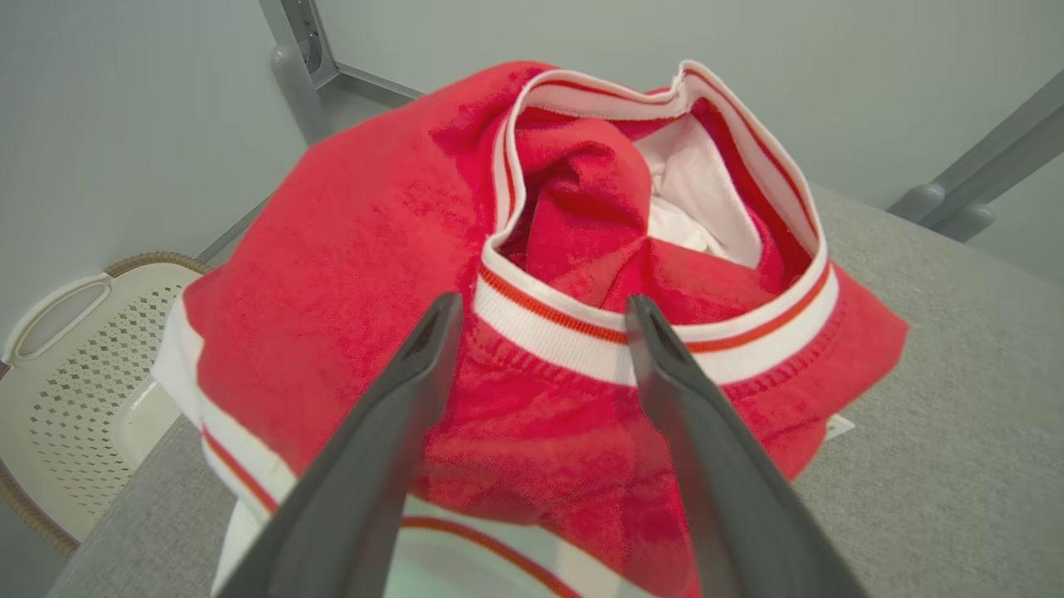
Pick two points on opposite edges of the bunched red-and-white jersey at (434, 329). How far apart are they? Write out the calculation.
Actual size ≈ 25.9 cm
Opposite edges: (165, 329), (906, 329)
Apparent size = 906 − 165 = 741 px
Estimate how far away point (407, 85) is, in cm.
71.4
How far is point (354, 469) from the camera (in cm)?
6.1
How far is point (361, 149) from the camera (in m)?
0.141
